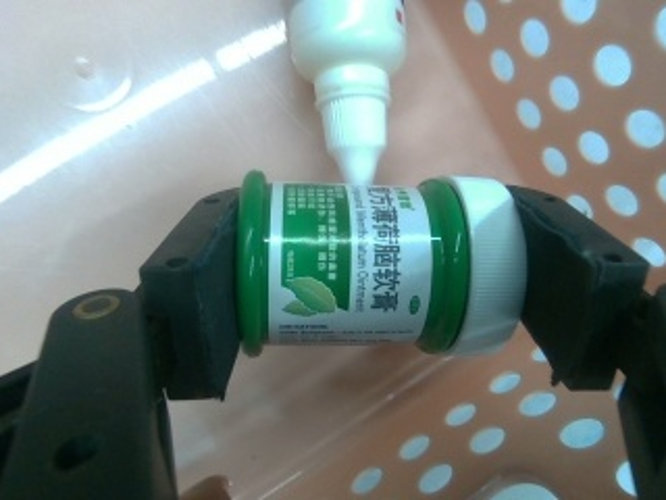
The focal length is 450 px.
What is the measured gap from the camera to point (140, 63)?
0.431 feet

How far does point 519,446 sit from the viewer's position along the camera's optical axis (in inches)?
3.91

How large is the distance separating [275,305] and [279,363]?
0.06m

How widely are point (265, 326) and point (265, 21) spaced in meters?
0.10

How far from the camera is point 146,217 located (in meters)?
0.13

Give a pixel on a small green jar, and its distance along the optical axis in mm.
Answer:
(361,265), 77 mm

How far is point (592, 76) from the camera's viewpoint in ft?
0.32

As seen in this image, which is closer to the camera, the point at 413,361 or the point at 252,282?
the point at 252,282

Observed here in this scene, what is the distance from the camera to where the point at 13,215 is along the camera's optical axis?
0.13 metres

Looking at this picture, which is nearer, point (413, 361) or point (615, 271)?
point (615, 271)

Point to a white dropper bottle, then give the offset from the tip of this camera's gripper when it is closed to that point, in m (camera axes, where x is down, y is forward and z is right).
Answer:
[350,63], offset (-0.042, 0.004, -0.005)

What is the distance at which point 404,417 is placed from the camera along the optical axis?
0.13 meters

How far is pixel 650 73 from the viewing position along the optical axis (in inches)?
3.35

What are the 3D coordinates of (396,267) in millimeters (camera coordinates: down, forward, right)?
(3, 78, 11)

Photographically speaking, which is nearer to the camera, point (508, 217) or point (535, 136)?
point (508, 217)

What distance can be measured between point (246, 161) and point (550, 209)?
0.09 meters

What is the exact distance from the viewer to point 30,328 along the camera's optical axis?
0.13 m

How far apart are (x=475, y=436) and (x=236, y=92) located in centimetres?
11.4

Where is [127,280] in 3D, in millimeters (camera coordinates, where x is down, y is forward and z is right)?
(9, 131, -58)
